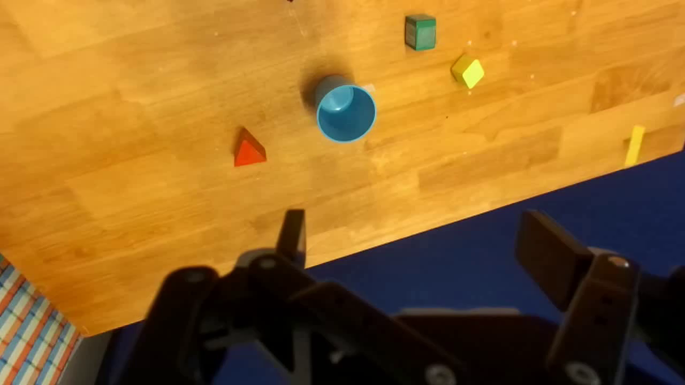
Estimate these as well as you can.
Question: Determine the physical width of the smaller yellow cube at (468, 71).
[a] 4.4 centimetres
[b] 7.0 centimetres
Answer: a

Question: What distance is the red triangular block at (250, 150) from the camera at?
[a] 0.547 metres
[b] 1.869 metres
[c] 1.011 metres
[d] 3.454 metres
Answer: a

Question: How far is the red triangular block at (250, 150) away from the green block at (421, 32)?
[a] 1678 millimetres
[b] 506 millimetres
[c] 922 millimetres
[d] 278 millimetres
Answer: d

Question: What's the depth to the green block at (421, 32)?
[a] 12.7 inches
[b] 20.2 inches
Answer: b

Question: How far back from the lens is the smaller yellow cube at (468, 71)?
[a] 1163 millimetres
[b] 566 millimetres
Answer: b

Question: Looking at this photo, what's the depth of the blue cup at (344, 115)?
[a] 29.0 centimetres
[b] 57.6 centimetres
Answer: b

